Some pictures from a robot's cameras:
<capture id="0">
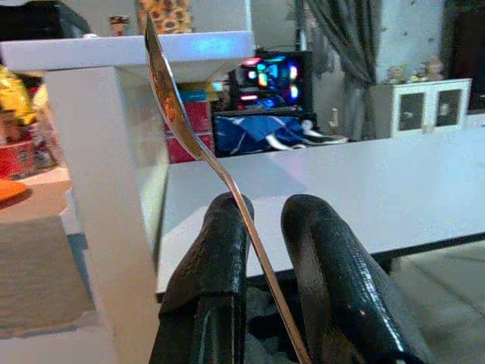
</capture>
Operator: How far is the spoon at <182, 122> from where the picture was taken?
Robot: 10.4 cm or so.
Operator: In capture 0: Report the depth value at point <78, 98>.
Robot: Around 45.1 cm.
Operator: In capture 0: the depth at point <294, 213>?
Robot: Looks like 8.9 cm.
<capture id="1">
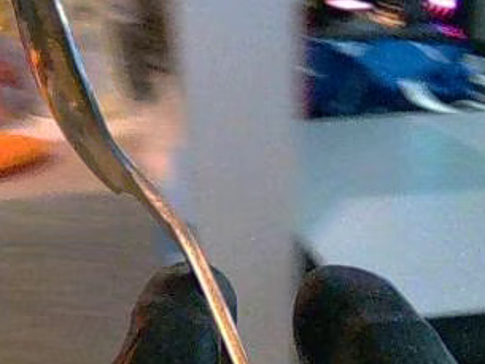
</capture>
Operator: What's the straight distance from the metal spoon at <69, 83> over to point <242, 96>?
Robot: The distance is about 45.1 cm.
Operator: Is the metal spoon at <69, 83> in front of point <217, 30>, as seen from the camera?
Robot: Yep.
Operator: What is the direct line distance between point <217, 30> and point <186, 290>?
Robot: That's roughly 46.9 cm.
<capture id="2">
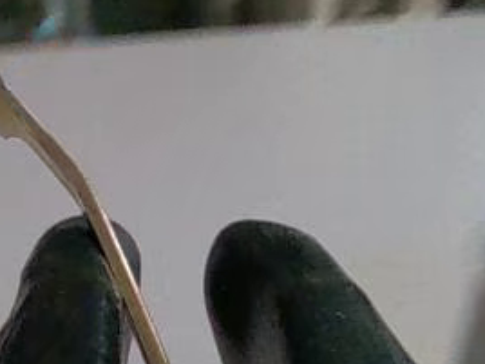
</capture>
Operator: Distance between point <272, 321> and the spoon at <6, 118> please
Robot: That's roughly 5.0 cm.
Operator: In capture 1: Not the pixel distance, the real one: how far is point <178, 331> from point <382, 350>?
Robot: Estimated: 2.4 cm.
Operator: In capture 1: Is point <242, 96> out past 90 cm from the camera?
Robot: Nope.
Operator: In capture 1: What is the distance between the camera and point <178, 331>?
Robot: 7.8 cm, roughly.
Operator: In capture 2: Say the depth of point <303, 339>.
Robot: About 7.3 cm from the camera.
